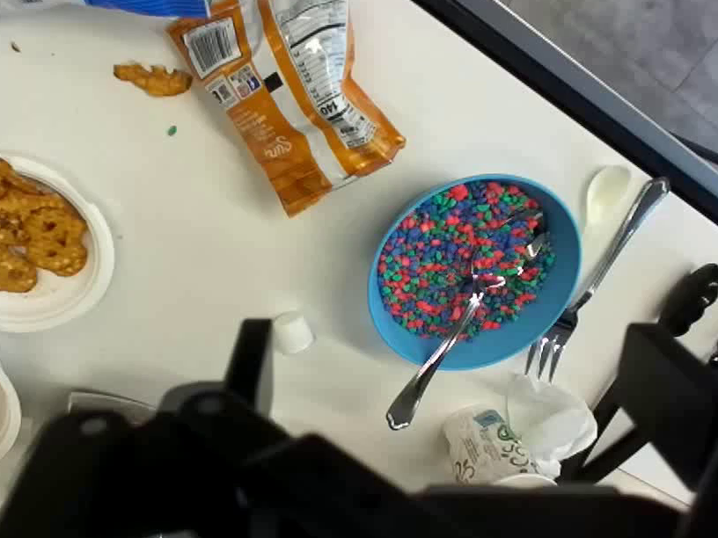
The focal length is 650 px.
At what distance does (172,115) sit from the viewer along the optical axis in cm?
47.4

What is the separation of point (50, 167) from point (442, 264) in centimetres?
31.4

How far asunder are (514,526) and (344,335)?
51.0cm

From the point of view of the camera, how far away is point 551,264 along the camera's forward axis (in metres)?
0.545

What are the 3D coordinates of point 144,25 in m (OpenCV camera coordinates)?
(-0.148, -0.168, 0.441)

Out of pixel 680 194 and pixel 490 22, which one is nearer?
pixel 490 22

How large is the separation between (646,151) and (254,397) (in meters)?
0.535

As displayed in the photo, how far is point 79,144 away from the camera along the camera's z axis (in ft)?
1.544

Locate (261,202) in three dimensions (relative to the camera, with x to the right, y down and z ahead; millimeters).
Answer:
(-79, -54, 520)

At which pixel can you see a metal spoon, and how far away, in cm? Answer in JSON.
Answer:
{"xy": [439, 354], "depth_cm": 54.0}

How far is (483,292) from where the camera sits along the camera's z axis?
0.547 m

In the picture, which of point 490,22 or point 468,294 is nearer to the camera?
point 490,22

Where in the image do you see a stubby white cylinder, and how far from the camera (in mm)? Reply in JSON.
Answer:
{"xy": [293, 333], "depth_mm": 565}

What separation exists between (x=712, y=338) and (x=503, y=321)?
0.266 m

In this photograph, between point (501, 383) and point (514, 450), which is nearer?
point (514, 450)

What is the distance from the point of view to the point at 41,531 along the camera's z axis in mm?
81

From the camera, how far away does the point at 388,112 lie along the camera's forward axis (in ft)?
1.655

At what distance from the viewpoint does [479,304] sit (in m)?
0.540

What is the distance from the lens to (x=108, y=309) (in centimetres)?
53.9
